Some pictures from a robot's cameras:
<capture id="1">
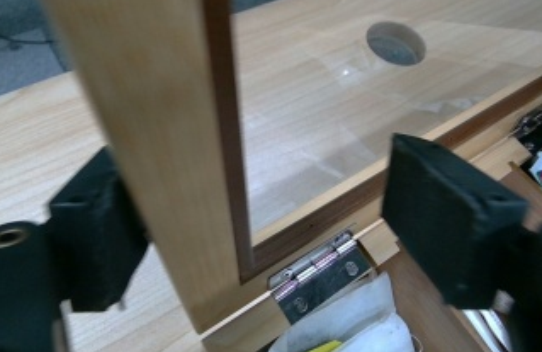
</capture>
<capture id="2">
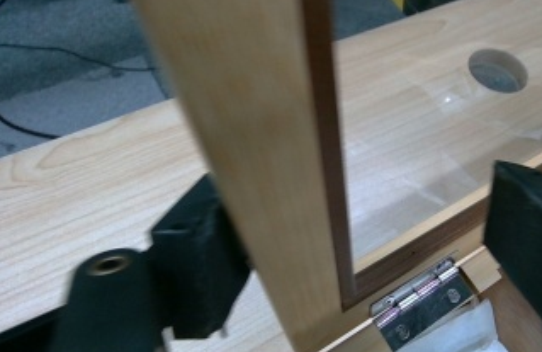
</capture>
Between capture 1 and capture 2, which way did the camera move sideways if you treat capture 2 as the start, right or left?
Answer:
right
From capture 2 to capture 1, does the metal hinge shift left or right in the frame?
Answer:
left
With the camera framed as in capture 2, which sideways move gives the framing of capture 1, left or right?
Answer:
right
